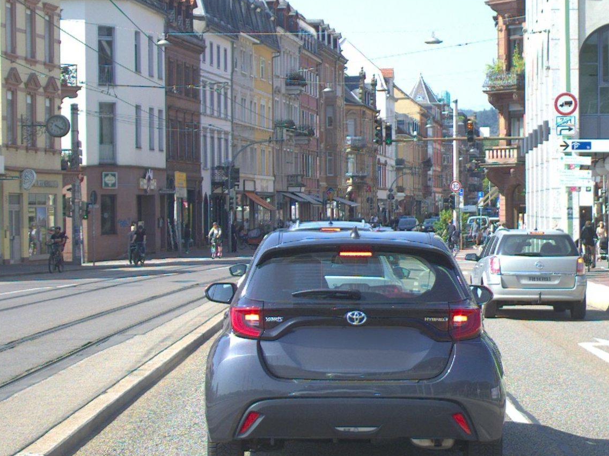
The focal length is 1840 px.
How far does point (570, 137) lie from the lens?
4916cm

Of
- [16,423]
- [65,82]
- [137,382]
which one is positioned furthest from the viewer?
[65,82]

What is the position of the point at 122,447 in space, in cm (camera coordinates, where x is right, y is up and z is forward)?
(-122, -146, 1235)

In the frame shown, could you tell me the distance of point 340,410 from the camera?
1030 centimetres

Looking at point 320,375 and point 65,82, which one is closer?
point 320,375

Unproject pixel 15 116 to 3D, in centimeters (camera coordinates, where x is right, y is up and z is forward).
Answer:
(-1119, 430, 7162)

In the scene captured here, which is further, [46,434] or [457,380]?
[46,434]

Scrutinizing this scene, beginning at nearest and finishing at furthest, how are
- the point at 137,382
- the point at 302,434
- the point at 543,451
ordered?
the point at 302,434
the point at 543,451
the point at 137,382

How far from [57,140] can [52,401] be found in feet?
205

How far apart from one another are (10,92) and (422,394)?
6279cm

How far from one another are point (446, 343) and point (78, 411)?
4406 millimetres

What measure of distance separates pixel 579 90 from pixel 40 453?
128ft

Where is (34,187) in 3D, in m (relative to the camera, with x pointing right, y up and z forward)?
(-10.68, 1.61, 73.26)

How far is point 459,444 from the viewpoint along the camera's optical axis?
34.4 ft

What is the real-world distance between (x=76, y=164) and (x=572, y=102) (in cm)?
3754

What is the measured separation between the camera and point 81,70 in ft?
263

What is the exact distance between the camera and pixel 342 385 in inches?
408

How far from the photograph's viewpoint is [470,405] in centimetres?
1028

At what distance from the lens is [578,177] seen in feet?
162

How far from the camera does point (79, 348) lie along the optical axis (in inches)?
859

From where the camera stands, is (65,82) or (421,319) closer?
(421,319)

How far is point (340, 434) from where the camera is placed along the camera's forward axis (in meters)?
10.3

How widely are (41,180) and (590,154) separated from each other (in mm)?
30529
